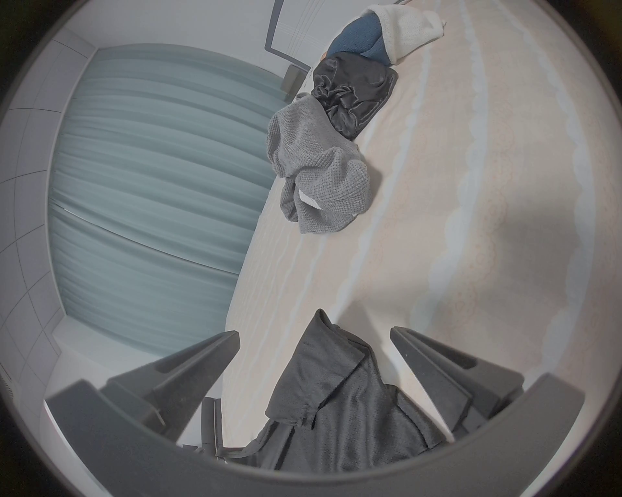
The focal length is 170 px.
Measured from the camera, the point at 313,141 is 17 cm away.
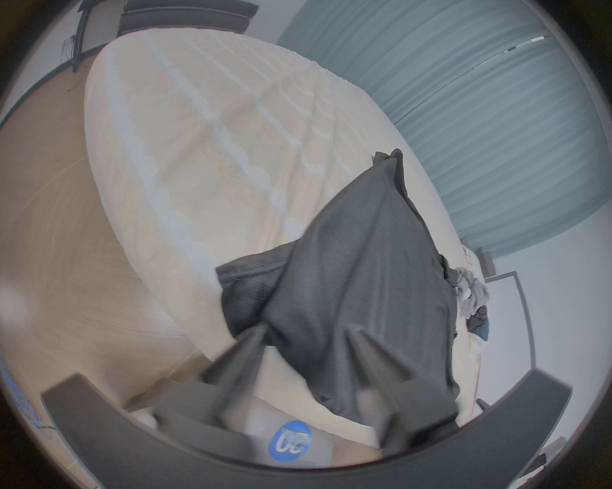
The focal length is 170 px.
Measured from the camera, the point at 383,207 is 24 cm away.
